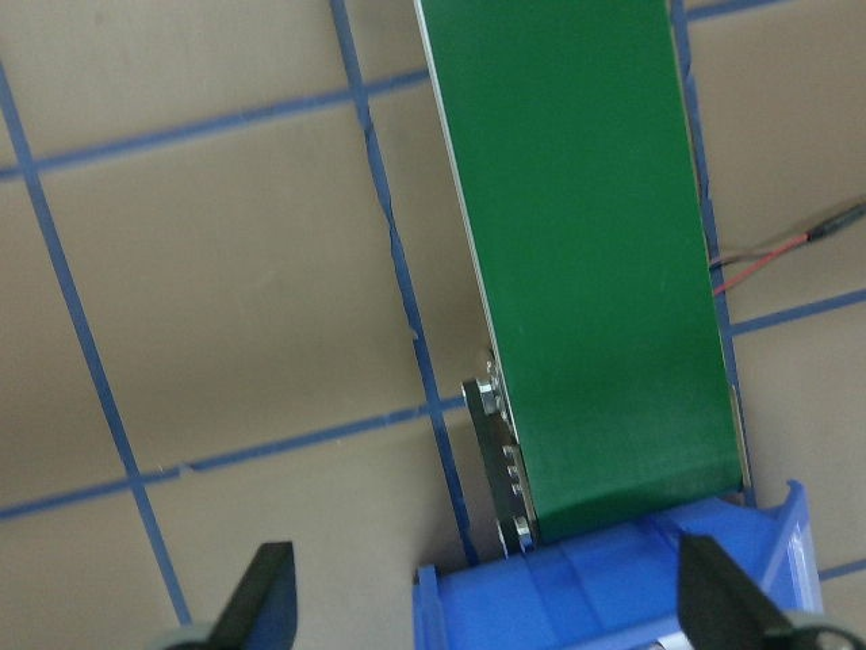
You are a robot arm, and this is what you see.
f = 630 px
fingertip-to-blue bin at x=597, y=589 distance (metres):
0.321
